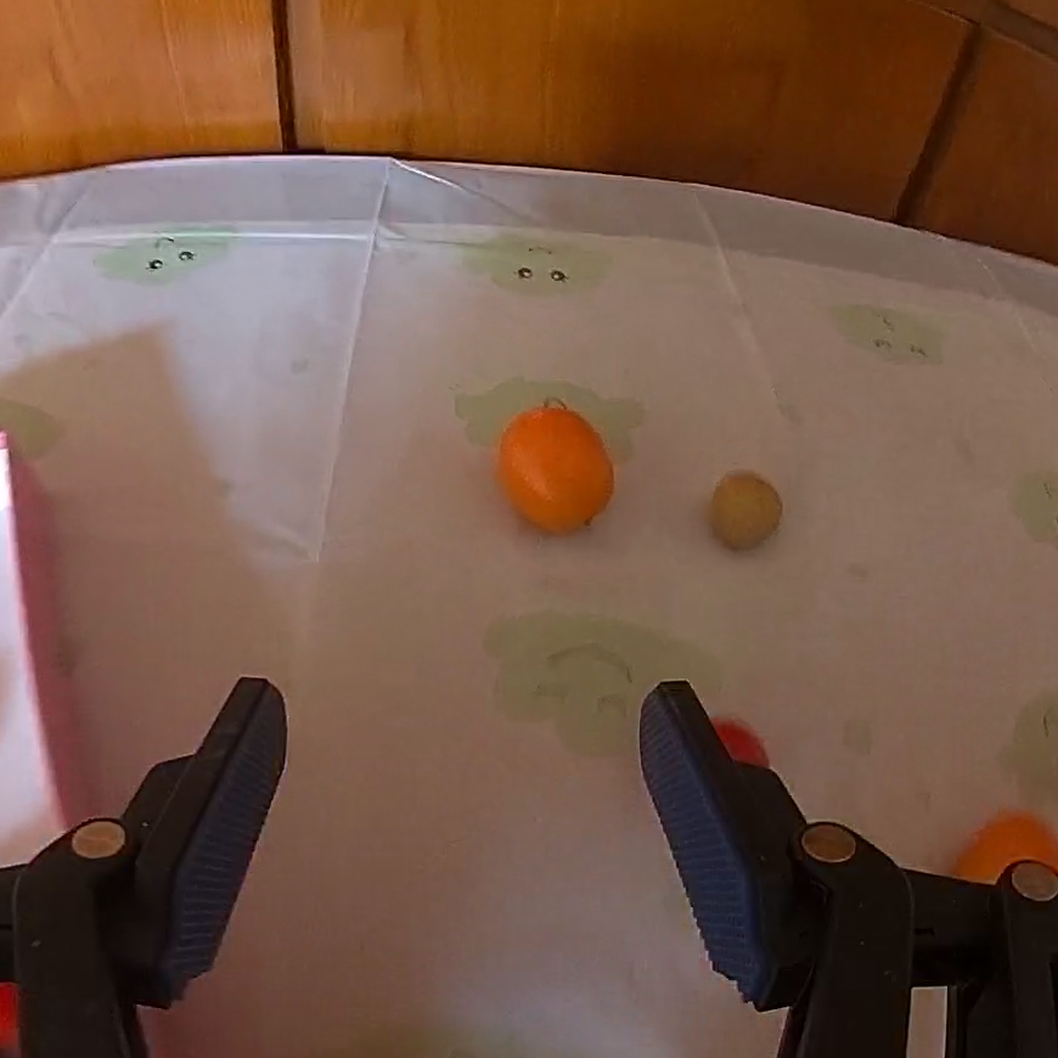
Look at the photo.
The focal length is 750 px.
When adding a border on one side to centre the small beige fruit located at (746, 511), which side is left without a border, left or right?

left

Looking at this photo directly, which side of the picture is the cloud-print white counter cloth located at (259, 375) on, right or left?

left

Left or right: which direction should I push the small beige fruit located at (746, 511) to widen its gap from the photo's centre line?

right

